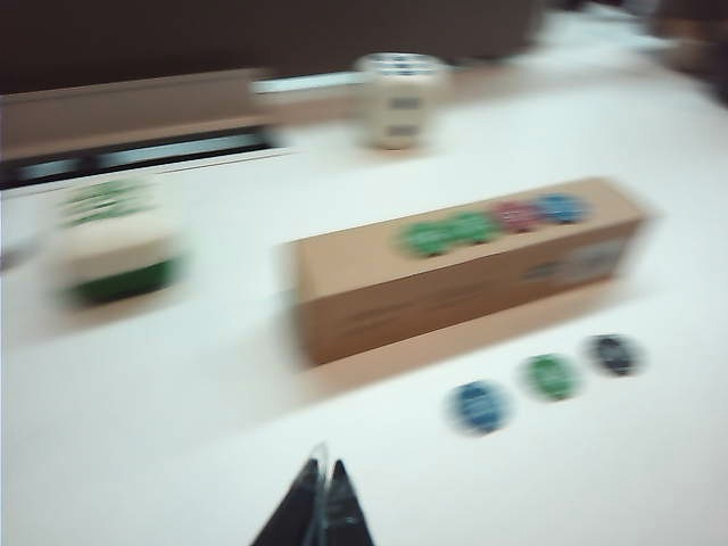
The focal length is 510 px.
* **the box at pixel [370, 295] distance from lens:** 35.0 cm
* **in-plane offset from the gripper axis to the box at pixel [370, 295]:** 0.5 cm to the right and 10.3 cm down
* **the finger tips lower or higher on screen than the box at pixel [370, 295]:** lower
